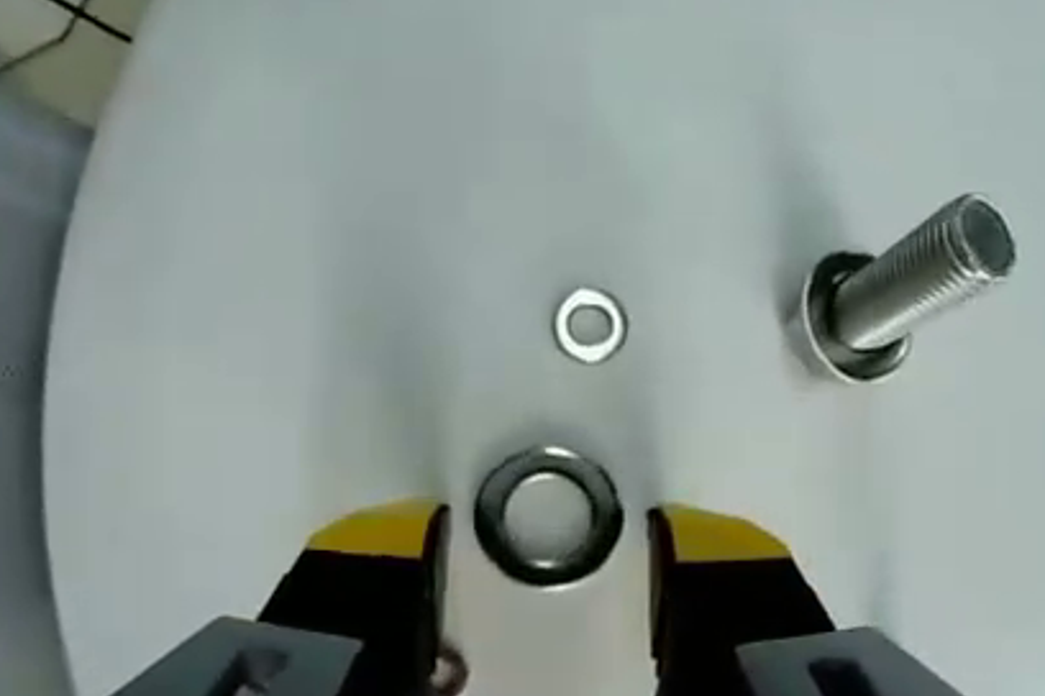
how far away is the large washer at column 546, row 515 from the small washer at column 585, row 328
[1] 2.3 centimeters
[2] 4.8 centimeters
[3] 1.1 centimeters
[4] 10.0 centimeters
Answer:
2
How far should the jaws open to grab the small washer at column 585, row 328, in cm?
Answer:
1.9 centimeters.
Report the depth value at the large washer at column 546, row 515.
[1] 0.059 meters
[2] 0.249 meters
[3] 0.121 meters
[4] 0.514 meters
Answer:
3
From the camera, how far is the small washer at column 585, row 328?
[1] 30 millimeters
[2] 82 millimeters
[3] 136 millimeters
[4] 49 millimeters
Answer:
3
